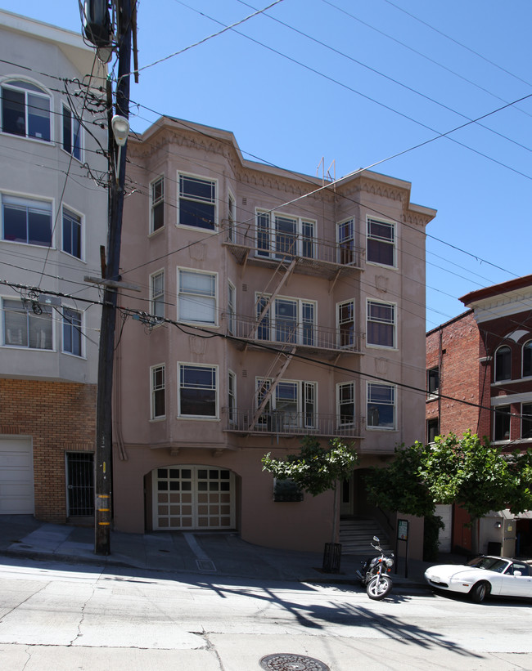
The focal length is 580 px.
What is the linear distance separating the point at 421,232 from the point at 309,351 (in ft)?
23.9

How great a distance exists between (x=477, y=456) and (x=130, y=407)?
34.2 ft

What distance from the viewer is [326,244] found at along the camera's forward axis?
22.1m

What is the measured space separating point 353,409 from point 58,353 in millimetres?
10261

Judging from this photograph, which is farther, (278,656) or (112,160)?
(112,160)

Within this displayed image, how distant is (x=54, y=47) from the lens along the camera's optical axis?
17.4 meters

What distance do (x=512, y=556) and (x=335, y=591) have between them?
542 inches

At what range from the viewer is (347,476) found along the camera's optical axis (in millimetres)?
15617

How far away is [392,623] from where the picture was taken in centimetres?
1042

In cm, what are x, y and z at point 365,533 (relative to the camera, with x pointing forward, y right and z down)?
(2125, 362, 721)

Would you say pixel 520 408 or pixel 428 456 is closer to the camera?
pixel 428 456

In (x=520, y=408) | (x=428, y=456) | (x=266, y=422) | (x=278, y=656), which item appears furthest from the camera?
(x=520, y=408)

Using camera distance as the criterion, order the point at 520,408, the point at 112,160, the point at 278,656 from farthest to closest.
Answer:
the point at 520,408 > the point at 112,160 > the point at 278,656

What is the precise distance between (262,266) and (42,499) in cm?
1038

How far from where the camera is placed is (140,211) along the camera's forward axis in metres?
19.4

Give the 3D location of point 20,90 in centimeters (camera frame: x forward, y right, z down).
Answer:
(1683, -707, -708)

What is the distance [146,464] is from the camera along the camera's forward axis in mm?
18219

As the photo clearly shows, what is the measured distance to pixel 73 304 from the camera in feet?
58.1

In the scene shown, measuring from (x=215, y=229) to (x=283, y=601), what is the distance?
1171 centimetres

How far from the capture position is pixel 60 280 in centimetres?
1702

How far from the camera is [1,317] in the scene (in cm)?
1611

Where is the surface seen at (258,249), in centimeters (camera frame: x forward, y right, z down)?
(1923, -26, -283)
